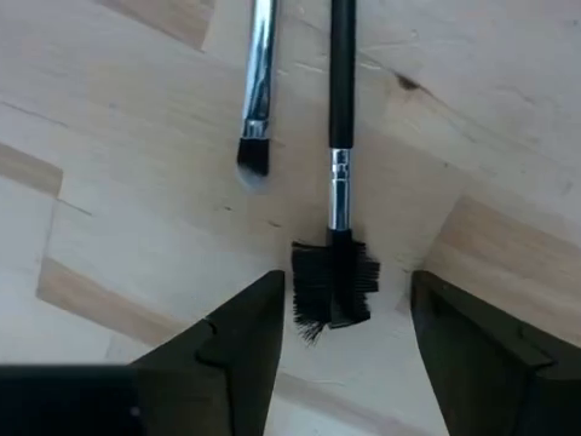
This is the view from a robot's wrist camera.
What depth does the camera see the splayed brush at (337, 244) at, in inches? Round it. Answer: Approximately 4 in
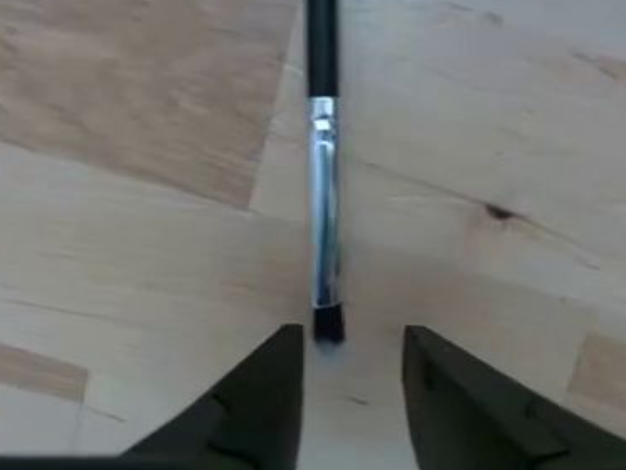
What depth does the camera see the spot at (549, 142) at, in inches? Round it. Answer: Approximately 4 in
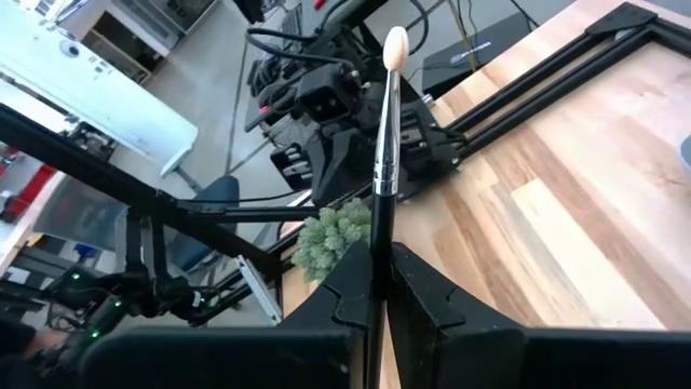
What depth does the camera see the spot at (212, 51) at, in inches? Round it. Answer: Approximately 207 in
